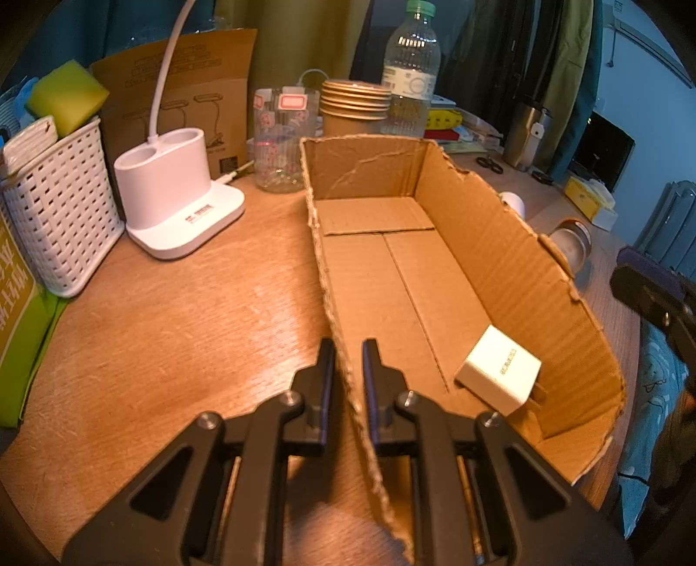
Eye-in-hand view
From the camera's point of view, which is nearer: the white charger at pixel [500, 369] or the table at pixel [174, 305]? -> The white charger
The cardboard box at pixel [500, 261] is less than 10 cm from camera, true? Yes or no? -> No
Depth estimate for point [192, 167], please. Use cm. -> 18.8 cm
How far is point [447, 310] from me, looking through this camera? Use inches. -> 6.8 in
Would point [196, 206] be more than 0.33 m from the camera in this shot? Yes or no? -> No
